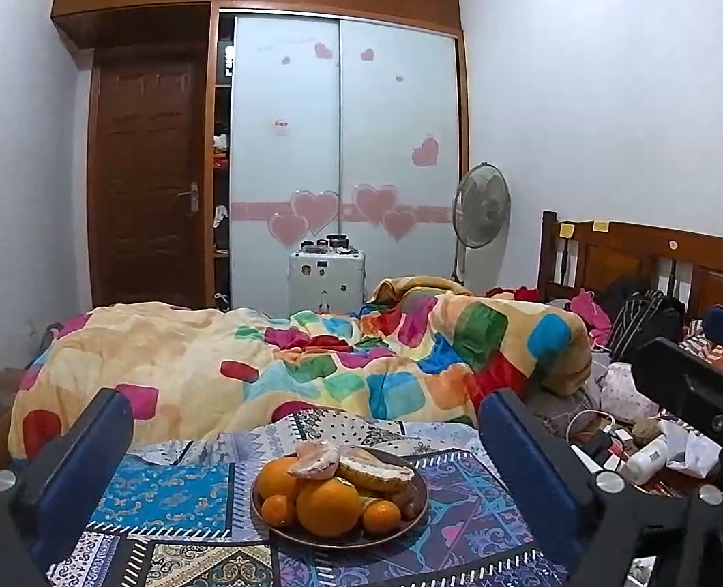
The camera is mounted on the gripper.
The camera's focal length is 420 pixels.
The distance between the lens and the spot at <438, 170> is 243.6 cm.
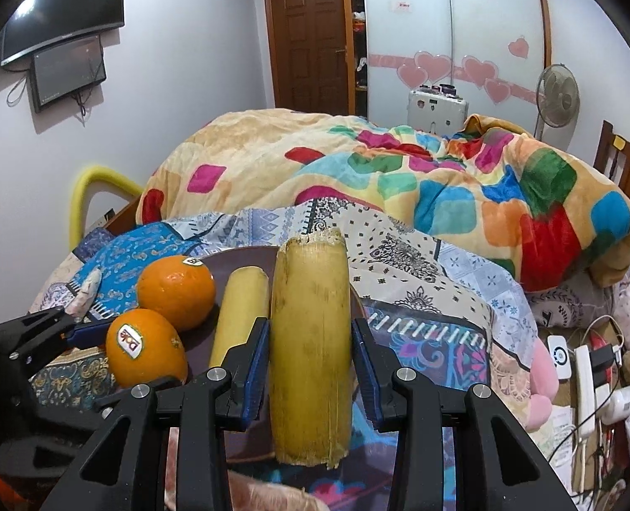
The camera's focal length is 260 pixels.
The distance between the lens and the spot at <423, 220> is 41.1 cm.
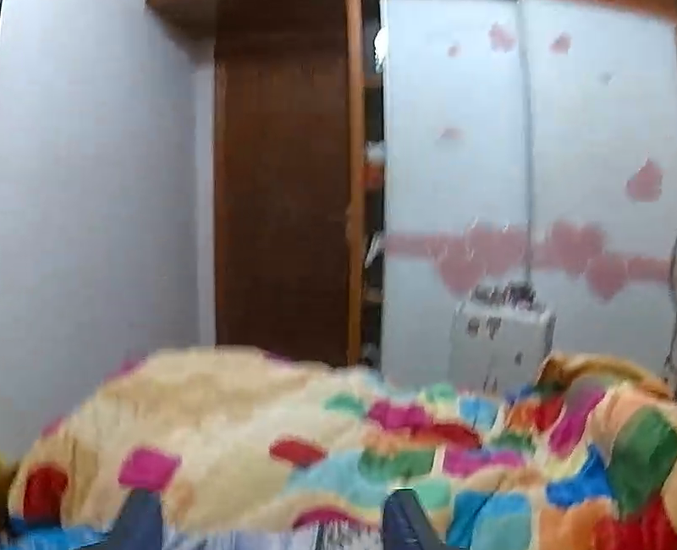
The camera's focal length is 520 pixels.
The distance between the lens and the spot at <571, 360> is 110.9 cm.
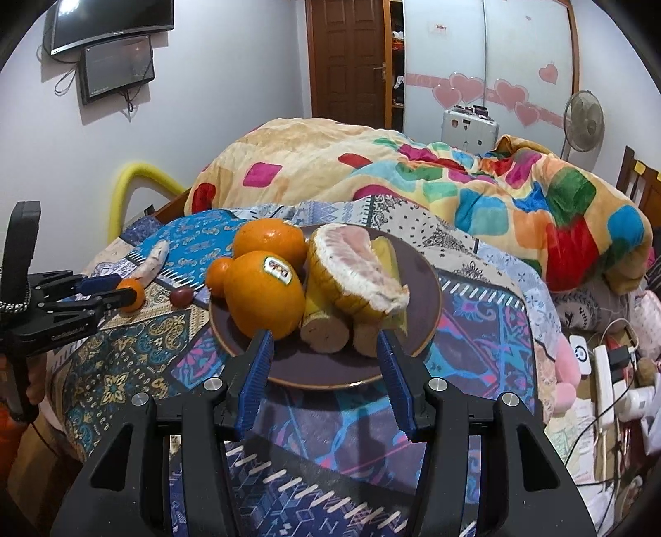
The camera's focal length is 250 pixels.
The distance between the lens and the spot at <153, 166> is 104.9 cm.
